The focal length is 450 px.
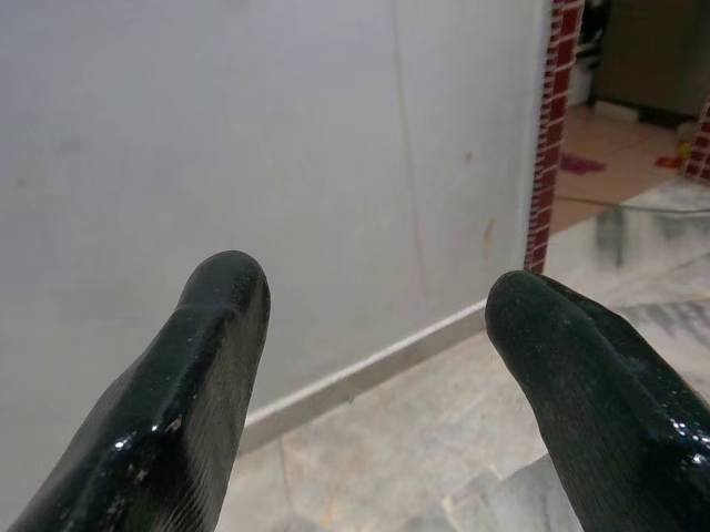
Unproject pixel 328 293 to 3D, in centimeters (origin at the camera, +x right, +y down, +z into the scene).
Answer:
(-4.1, 4.9, 83.7)

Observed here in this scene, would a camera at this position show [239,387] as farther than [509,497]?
No

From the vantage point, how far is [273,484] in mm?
865

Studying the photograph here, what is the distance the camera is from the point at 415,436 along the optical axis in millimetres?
909

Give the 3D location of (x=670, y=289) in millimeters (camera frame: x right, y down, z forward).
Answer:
(825, 58, 1133)

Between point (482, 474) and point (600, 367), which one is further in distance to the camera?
point (482, 474)

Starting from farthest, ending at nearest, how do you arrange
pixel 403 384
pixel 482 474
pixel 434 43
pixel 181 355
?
pixel 403 384 → pixel 482 474 → pixel 434 43 → pixel 181 355

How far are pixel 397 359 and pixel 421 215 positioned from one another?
343mm

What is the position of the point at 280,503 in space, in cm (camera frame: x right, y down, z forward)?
(-13.2, 44.4, 83.7)

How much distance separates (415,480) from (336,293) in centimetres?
38.5

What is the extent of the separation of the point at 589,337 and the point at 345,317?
0.820 meters

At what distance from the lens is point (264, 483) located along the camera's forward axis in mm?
869

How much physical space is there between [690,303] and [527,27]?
2.613ft

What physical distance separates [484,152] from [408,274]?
283 mm

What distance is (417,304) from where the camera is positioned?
97.0 centimetres

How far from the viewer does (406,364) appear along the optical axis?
103.3 centimetres

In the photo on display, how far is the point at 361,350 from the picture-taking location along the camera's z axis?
949 millimetres

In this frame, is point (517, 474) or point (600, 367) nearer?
point (600, 367)

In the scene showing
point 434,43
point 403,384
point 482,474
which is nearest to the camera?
point 434,43

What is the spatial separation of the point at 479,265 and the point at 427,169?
11.63 inches

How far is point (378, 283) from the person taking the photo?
0.886 metres

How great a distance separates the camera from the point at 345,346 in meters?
0.922

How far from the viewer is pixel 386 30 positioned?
2.237ft
